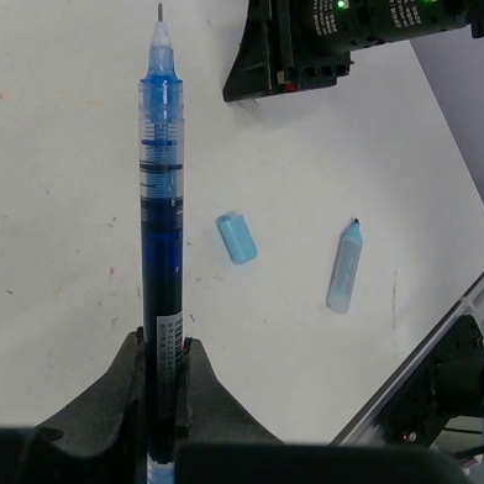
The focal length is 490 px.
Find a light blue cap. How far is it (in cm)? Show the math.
Position in the image: (232, 225)
Endpoints: (227, 214), (247, 261)
Apparent size = √((247 - 227)² + (261 - 214)²) = 51 px
Physical size ≈ 4.4 cm
Depth = focal length × physical size / apparent size = 490 × 4.4 / 51 = 42.3 cm
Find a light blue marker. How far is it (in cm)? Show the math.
Position in the image: (342, 283)
Endpoints: (335, 312), (357, 220)
Apparent size = √((357 - 335)² + (312 - 220)²) = 95 px
Physical size ≈ 10.1 cm
Depth = focal length × physical size / apparent size = 490 × 10.1 / 95 = 52.1 cm
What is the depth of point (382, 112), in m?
0.558
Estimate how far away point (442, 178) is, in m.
0.601
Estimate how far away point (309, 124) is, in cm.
49.8
